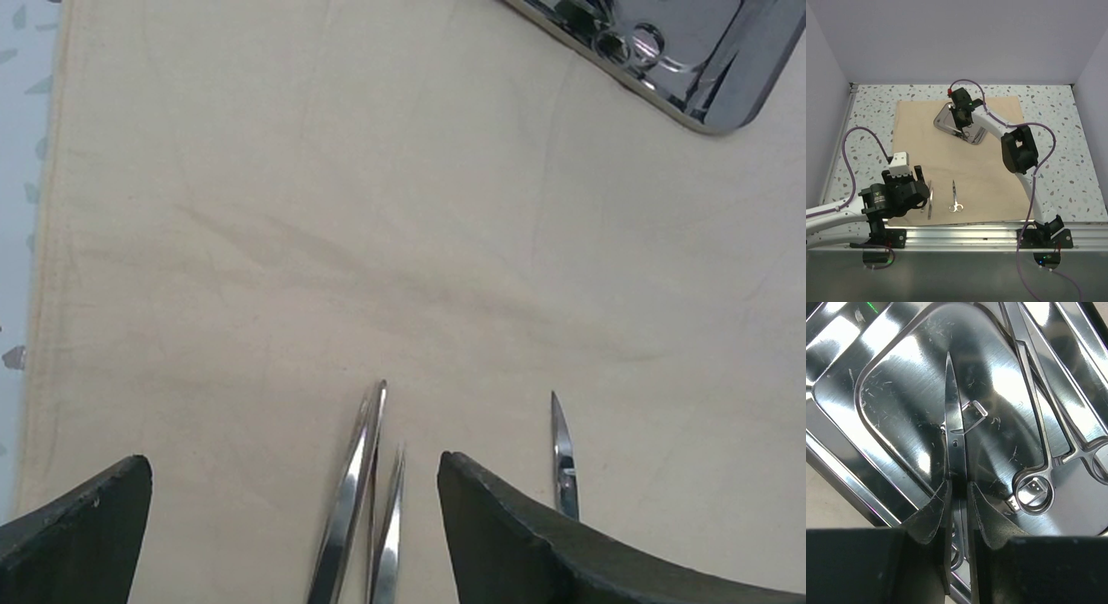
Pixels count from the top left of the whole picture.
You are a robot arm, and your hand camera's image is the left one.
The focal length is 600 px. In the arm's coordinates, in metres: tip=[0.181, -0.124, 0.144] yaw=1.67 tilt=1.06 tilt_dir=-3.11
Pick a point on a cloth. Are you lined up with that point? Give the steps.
Cloth: pixel (259, 229)
Spot straight below the gripper: (270, 481)
Error right in the picture ≈ -0.009 m
Error up in the picture ≈ 0.124 m
Picture right, in the arm's axes = (cos(yaw), sin(yaw)) = (cos(1.67), sin(1.67)) = (-0.099, 0.995)
Picture up, in the arm's axes = (-sin(yaw), cos(yaw)) = (-0.995, -0.099)
Move = error right × picture right + error up × picture up = -0.009 × (-0.099, 0.995) + 0.124 × (-0.995, -0.099) = (-0.122, -0.021) m
Target = tip + move = (0.181, -0.124) + (-0.122, -0.021) = (0.059, -0.145) m
Distance to move = √((-0.122)² + (-0.021)²) = 0.124 m
Lined up (within 0.02 m)? 0.124 ≥ 0.02, so no
